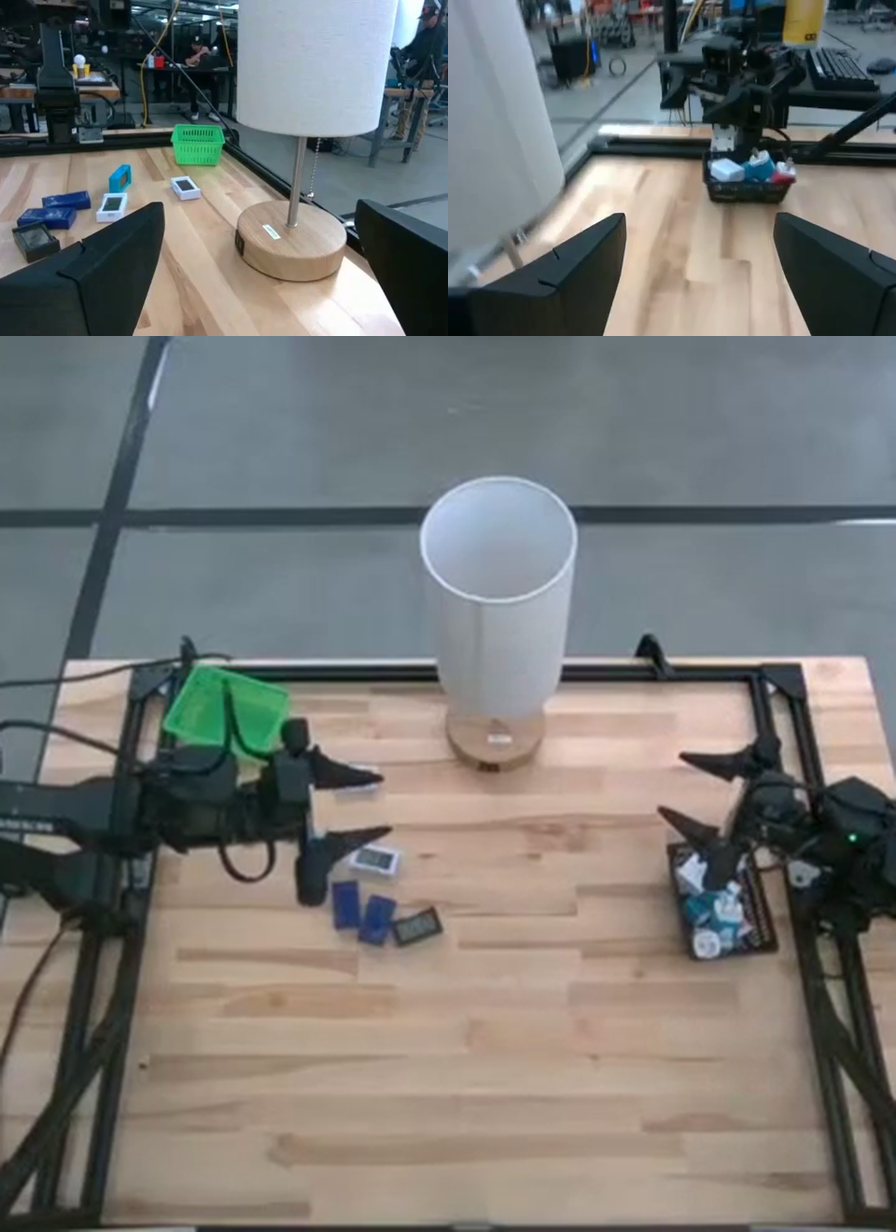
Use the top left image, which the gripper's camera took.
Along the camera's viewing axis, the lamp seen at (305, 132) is 27.1 centimeters out.
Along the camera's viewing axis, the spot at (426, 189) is 276.1 centimeters out.
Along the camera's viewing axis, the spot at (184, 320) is 28.7 centimeters out.
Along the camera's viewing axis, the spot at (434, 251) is 6.8 centimeters out.
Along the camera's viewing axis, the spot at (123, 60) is 436.2 centimeters out.
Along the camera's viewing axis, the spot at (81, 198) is 46.6 centimeters out.
